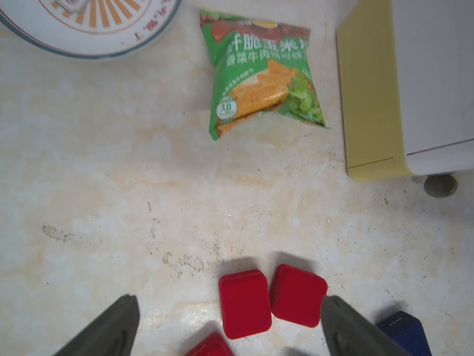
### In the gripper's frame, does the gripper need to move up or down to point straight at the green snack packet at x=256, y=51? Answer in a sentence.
To aim directly at the green snack packet at x=256, y=51, the end effector must shift, in its own frame, up.

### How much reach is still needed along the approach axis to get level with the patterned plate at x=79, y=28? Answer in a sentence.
In the gripper's forward direction, the gap from the tips to the patterned plate at x=79, y=28 measures 193 millimeters.

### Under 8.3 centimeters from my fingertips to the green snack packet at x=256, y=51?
No.

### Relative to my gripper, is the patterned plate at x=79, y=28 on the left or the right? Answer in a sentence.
Relative to the gripper, the patterned plate at x=79, y=28 is on the left.

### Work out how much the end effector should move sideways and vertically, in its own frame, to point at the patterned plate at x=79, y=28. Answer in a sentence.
The sideways and vertical offset from the gripper's axis to the patterned plate at x=79, y=28 is 150 millimeters left and 134 millimeters up.

